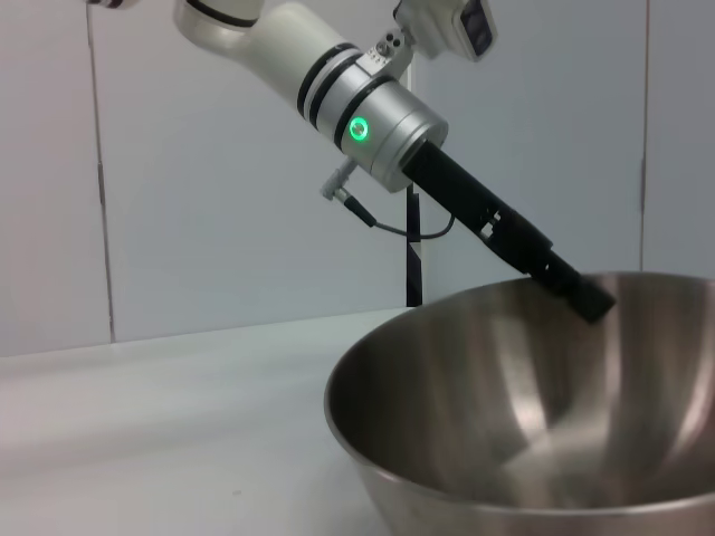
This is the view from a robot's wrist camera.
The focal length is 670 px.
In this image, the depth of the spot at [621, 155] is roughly 0.65 m.
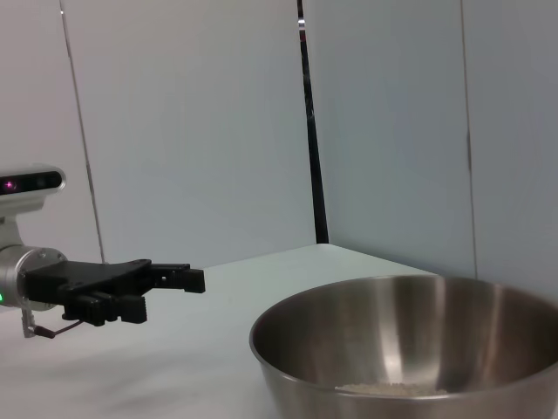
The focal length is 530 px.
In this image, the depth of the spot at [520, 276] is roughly 0.66 m.
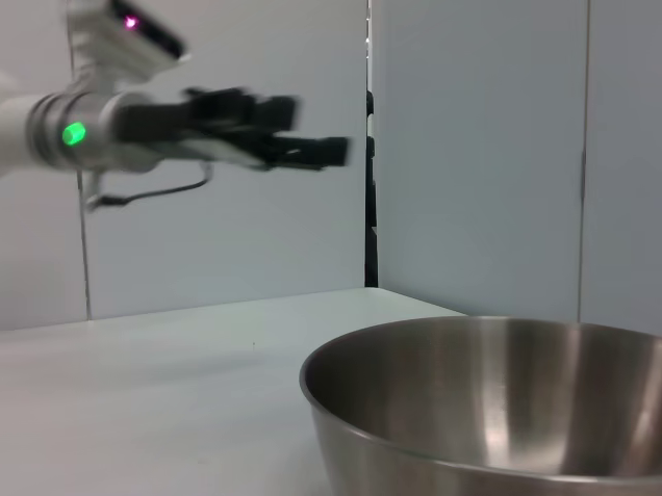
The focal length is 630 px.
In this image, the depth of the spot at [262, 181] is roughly 0.91 m.
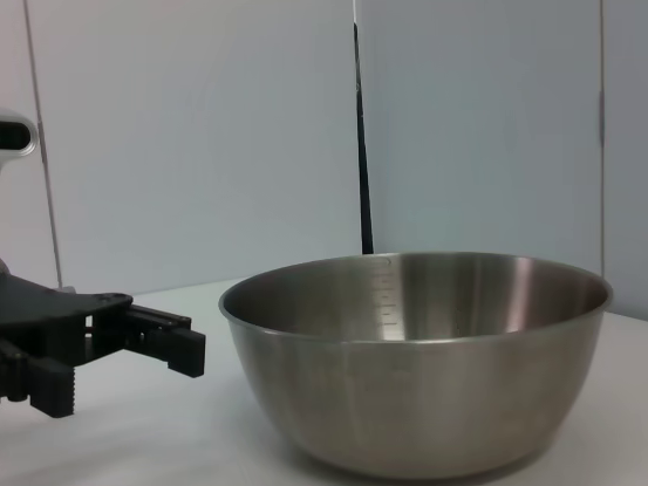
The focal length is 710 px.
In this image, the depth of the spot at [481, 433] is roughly 0.34 m.
